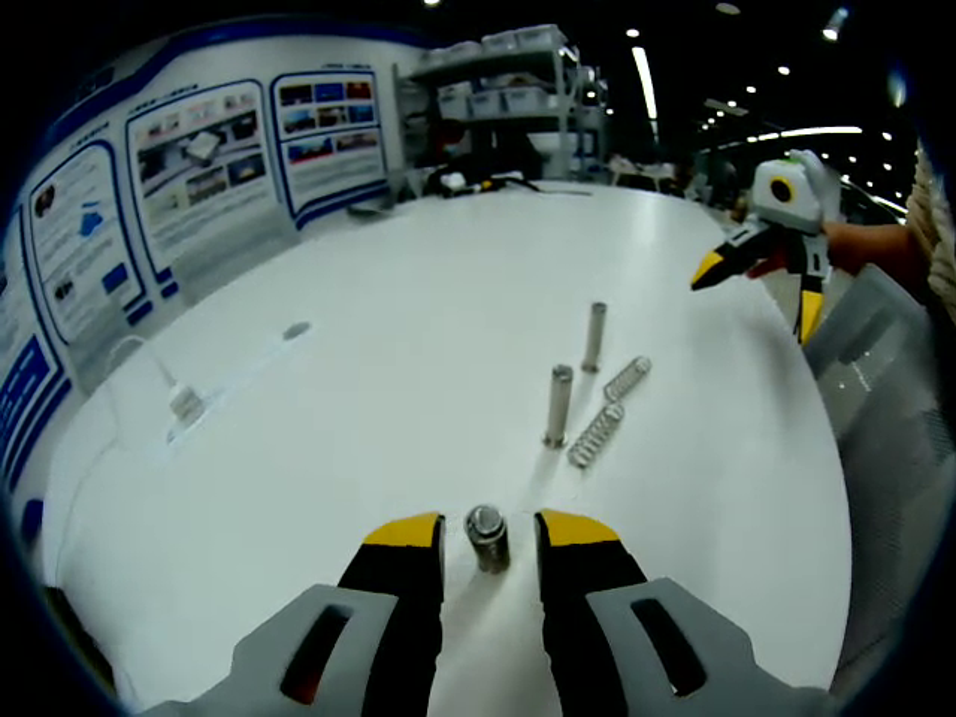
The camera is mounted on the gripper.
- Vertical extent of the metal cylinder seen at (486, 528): 57 mm.
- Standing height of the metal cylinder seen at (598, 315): 56 mm.
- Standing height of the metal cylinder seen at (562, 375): 57 mm.
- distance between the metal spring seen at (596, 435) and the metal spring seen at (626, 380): 60 mm.
